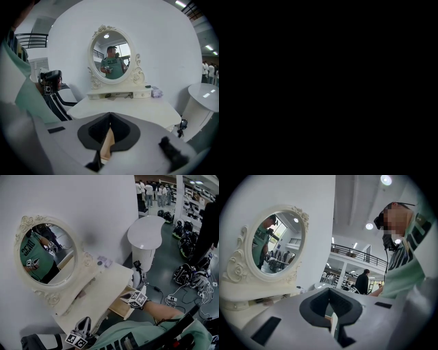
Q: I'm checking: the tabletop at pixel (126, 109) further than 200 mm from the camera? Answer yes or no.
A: yes
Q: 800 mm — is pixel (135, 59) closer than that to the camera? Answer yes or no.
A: yes
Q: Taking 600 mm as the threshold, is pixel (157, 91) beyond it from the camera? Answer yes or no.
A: no
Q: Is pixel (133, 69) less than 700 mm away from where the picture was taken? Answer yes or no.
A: yes
